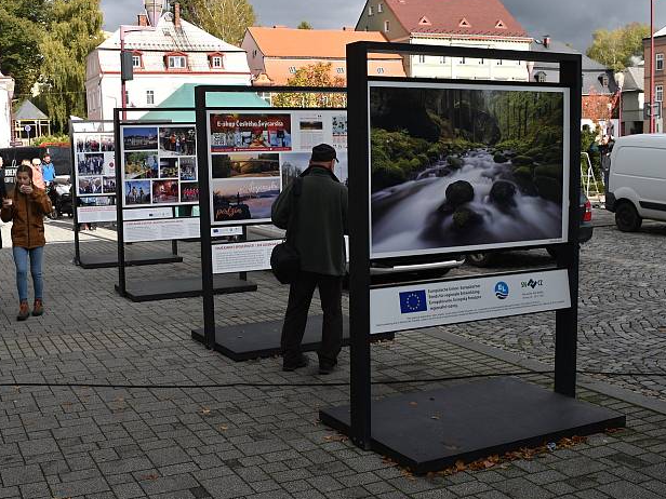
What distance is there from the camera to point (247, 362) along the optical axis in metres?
7.93

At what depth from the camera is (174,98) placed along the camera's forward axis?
2497 cm

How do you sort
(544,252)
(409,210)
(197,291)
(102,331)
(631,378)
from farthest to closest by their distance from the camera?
(544,252) > (197,291) > (102,331) > (631,378) > (409,210)

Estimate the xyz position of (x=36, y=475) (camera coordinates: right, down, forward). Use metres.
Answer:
(-1.73, 1.32, 5.12)

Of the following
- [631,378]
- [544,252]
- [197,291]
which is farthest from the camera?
[544,252]

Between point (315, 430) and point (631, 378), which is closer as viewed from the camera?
point (315, 430)

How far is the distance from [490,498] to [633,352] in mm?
4007

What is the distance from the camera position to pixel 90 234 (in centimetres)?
2199

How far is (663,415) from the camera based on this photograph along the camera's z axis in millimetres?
6276

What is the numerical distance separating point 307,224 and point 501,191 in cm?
175

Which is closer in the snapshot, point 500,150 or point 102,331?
point 500,150

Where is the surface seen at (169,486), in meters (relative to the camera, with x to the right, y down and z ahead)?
(-0.91, 1.32, 4.94)

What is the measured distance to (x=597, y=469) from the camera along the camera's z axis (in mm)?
5219

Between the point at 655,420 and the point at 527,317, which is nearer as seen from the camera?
the point at 655,420

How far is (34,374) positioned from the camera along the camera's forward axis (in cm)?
759

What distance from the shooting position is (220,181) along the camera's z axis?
927cm

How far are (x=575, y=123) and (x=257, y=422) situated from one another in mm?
2998

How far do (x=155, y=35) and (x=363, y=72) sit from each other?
7395 cm

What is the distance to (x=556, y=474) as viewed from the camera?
5146 millimetres

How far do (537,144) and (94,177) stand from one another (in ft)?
36.0

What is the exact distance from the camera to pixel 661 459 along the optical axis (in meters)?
5.37

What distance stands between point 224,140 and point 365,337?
4.39 metres

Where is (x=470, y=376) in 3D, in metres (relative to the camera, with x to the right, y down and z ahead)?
(1.13, 1.05, 7.39)
